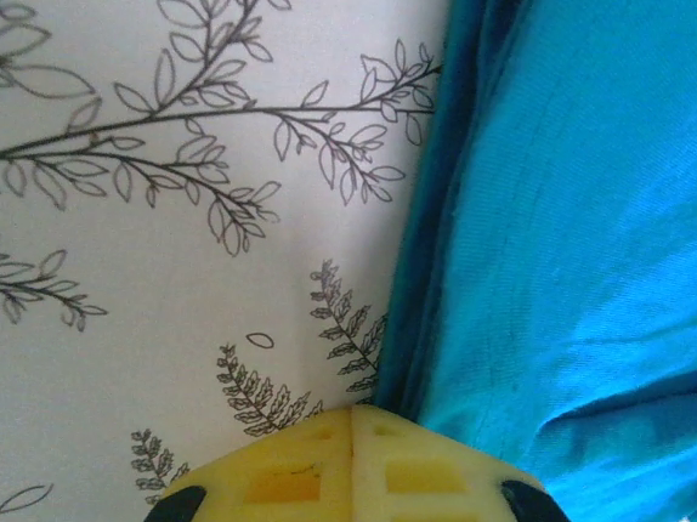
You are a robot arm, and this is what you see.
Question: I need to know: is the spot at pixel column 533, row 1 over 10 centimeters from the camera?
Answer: no

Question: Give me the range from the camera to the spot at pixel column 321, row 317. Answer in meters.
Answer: 0.079

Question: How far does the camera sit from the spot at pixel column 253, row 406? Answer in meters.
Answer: 0.080

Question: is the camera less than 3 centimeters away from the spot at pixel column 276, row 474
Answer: no

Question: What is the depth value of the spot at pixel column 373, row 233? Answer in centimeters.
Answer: 7.8

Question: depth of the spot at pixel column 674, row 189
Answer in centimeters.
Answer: 10.6

